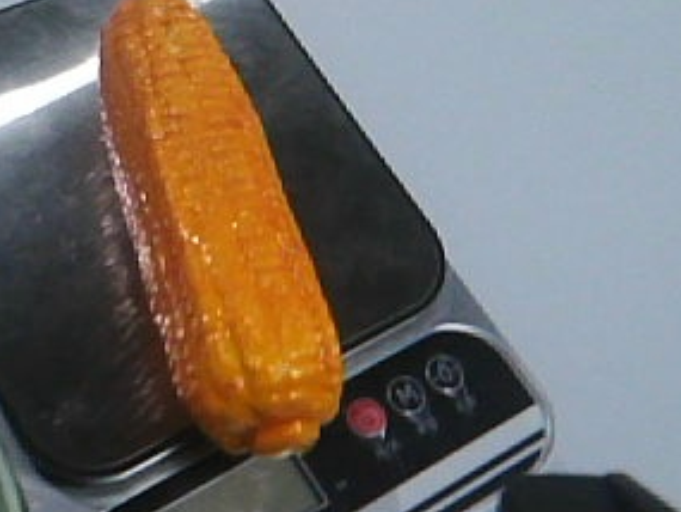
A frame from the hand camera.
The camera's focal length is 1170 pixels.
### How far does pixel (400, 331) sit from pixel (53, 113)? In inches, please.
Around 4.7 in, point to point.

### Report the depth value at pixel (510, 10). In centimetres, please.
44.9 cm from the camera.

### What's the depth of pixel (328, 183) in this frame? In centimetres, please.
About 34.7 cm.

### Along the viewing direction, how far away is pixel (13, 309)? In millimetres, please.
The depth is 301 mm.

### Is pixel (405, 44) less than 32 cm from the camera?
no

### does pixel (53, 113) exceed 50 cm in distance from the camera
no

